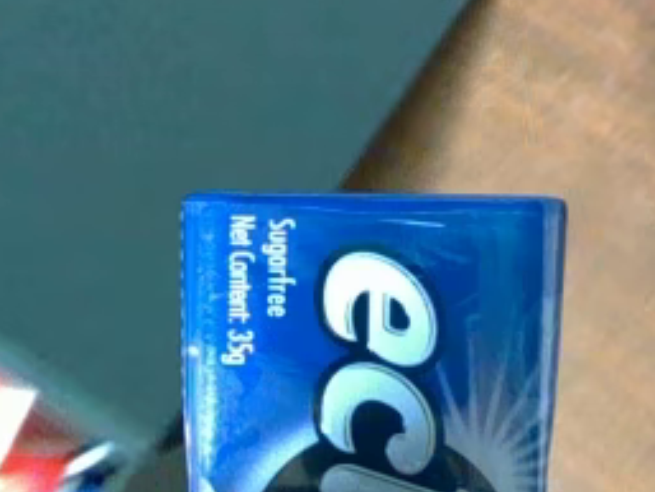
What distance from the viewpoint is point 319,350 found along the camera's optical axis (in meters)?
0.078

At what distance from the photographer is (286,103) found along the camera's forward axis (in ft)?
0.701

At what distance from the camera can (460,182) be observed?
24.2 centimetres

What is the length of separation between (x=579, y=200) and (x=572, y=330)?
37 millimetres

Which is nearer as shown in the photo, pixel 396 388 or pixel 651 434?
pixel 396 388

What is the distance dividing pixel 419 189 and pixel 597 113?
0.056 m

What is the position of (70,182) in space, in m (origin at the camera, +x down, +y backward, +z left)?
(-0.015, -0.203, 0.062)

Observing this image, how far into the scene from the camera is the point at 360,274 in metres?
0.078

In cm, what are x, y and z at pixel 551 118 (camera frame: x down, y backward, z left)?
(-3.6, -23.7, -6.5)

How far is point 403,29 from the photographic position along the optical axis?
0.736 ft

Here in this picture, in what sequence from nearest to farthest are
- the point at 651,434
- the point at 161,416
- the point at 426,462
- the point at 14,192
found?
the point at 426,462 → the point at 161,416 → the point at 14,192 → the point at 651,434

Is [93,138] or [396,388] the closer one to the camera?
[396,388]

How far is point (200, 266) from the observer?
0.264 ft

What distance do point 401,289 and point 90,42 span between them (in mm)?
169

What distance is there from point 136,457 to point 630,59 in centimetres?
17.0

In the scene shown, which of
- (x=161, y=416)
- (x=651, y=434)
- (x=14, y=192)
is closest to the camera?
(x=161, y=416)

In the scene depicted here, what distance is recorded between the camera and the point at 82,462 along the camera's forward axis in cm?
22.1

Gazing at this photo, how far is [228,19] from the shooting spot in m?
0.226

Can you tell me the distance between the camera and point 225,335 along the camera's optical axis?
0.079 m

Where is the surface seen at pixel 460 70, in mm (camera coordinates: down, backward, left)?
(-51, -244, -39)

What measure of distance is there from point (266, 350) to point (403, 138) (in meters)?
0.175

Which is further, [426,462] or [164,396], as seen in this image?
[164,396]

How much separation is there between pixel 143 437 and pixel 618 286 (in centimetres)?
13.6
